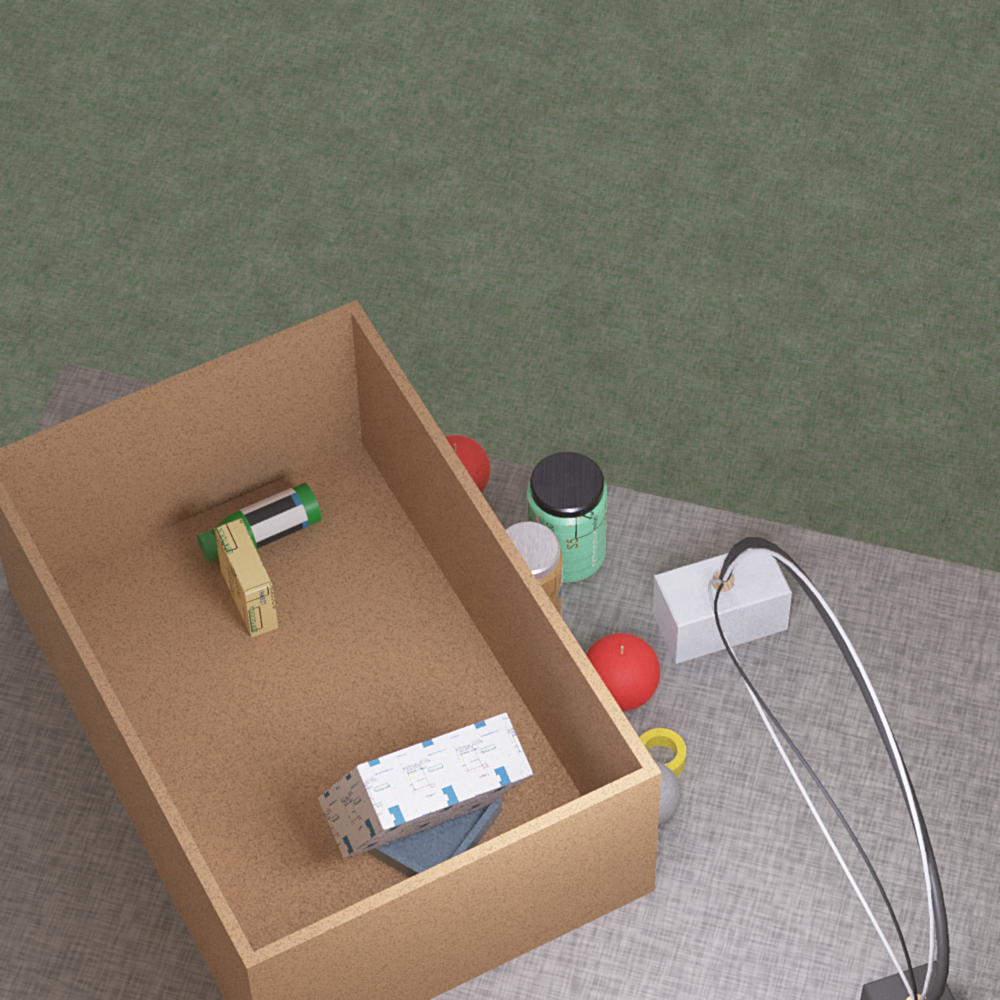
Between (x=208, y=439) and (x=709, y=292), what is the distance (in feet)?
4.188

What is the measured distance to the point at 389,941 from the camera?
8.880 feet

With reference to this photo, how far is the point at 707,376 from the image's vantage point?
13.447ft

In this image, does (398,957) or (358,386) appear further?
(358,386)

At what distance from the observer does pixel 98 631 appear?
306.6 cm

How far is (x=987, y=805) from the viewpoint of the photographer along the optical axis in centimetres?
294.5

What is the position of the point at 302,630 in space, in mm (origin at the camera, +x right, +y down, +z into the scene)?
(-195, 129, 3064)

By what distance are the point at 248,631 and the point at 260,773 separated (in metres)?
0.162

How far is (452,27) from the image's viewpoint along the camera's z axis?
446.4 cm

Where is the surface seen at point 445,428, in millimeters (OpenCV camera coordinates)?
(-71, -93, 4055)

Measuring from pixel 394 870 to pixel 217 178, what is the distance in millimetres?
1632

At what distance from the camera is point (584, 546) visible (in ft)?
9.987

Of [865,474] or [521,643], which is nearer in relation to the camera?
[521,643]

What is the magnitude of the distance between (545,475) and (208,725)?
0.406 meters

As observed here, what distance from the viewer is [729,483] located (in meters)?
3.999

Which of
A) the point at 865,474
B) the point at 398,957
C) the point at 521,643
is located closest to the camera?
the point at 398,957

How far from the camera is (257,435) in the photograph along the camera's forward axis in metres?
3.092
